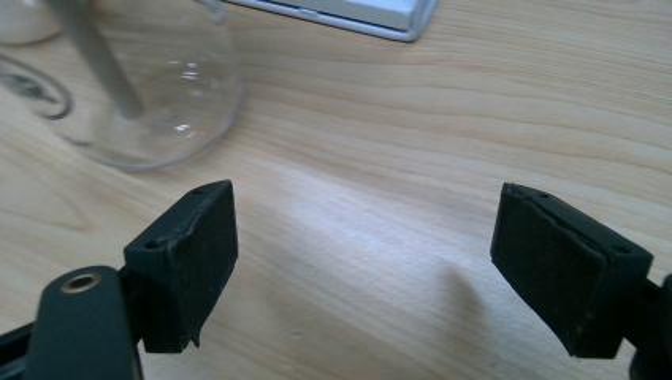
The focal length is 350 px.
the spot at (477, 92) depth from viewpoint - 15.8 cm.
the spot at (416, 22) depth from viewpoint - 17.1 cm.
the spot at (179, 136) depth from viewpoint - 14.7 cm.
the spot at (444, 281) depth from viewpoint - 11.3 cm.
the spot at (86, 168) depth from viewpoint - 14.0 cm.
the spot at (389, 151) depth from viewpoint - 14.1 cm.
